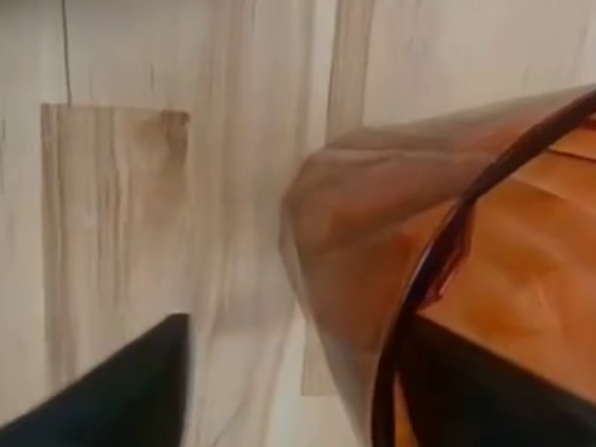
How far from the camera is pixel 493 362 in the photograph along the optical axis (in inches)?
3.32

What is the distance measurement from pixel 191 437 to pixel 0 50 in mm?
140

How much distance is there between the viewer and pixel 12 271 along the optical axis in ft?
0.535

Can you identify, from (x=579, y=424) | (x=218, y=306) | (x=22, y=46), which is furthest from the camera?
(x=218, y=306)

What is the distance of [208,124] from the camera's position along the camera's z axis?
172mm

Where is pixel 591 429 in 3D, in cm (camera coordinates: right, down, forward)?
(3.4, 2.4, 6.5)

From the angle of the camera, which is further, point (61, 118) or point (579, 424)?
point (61, 118)

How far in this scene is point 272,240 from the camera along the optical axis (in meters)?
0.186

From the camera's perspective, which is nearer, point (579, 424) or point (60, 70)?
point (579, 424)

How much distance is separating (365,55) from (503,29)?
50mm

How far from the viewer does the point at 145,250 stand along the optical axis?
17.4cm

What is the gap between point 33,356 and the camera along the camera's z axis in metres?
0.170

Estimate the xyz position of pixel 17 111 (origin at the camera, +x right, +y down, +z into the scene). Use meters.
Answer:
(-0.082, -0.033, 0.155)

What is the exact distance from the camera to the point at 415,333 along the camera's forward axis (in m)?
0.096

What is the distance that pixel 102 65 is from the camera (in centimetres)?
16.0

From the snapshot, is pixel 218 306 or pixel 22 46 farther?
pixel 218 306

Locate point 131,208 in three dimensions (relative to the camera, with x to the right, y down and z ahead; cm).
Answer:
(-5.3, -0.5, 17.0)

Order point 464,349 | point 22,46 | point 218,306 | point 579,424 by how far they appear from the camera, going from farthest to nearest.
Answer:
point 218,306 → point 22,46 → point 464,349 → point 579,424

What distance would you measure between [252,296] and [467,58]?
109mm

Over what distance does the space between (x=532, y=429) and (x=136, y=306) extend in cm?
13.7

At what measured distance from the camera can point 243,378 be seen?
192mm

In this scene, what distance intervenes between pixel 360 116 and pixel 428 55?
1.21 inches

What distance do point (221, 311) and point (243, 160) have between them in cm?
5.2
